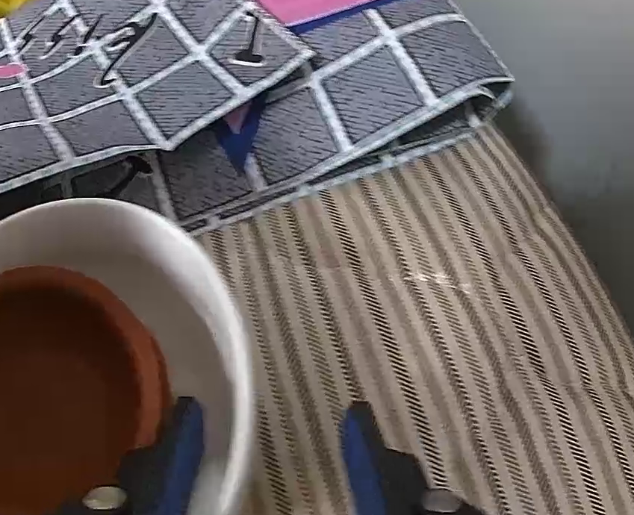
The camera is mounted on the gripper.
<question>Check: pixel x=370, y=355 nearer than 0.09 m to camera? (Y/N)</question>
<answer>N</answer>
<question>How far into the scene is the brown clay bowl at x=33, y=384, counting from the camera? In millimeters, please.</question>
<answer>106 mm from the camera.</answer>
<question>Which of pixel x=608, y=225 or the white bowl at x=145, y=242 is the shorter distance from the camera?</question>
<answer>Closer: the white bowl at x=145, y=242</answer>
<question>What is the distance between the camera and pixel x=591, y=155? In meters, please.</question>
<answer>It's 0.288 m away.</answer>
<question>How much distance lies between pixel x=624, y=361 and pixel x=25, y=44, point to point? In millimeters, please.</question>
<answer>Best guess: 316 mm.</answer>
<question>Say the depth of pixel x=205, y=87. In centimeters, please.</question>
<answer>It's 18.3 cm away.</answer>
